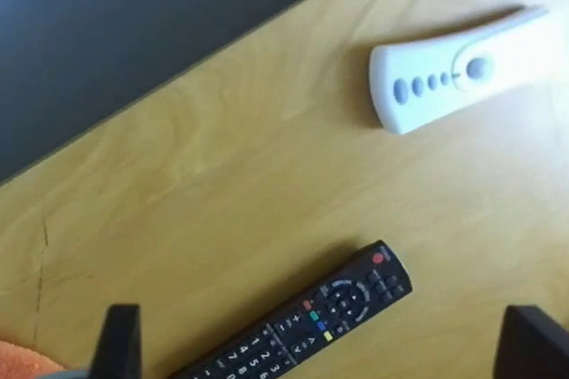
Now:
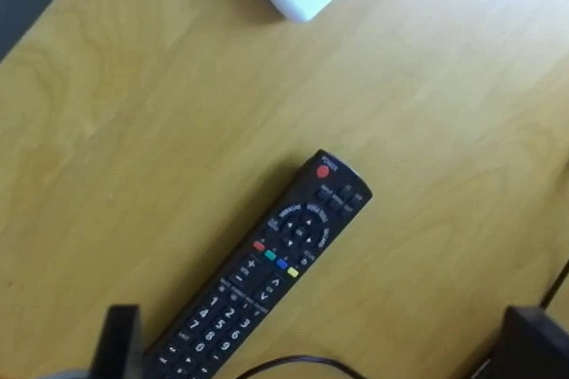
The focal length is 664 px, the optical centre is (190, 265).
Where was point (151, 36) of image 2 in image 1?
[272, 109]
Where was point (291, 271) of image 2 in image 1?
[327, 335]
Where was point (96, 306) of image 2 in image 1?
[153, 316]
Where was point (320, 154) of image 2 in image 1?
[379, 243]
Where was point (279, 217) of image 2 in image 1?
[330, 286]
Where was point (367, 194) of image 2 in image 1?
[408, 288]
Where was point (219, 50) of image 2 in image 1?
[322, 136]
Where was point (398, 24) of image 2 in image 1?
[471, 157]
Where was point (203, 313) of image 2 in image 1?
[242, 349]
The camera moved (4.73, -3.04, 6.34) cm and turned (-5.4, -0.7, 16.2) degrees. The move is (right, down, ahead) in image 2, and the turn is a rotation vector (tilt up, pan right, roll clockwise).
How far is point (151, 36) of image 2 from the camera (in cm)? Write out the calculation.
Same point in image 1: (272, 109)
Lens distortion: small
Corrected for the turn = (272, 109) rotated by (5.4, 0.7, -16.2) degrees = (225, 23)
Disparity in x = 225 - 151 = 74 px
Pixels from centre = 225 - 190 = 35 px
Depth = (focal length · move right - pixels from centre · move ahead) / disparity = (664 · 4.73 - 35 · 6.34) / 74 = (3140.72 - 221.9) / 74 = 2918.82 / 74 = 39.4 cm
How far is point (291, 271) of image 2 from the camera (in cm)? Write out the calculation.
Same point in image 1: (327, 335)
Lens distortion: small
Corrected for the turn = (327, 335) rotated by (5.4, 0.7, -16.2) degrees = (340, 231)
Disparity in x = 340 - 291 = 49 px
Pixels from centre = 340 - 190 = 150 px
Depth = (focal length · move right - pixels from centre · move ahead) / disparity = (664 · 4.73 - 150 · 6.34) / 49 = (3140.72 - 951) / 49 = 2189.72 / 49 = 44.7 cm
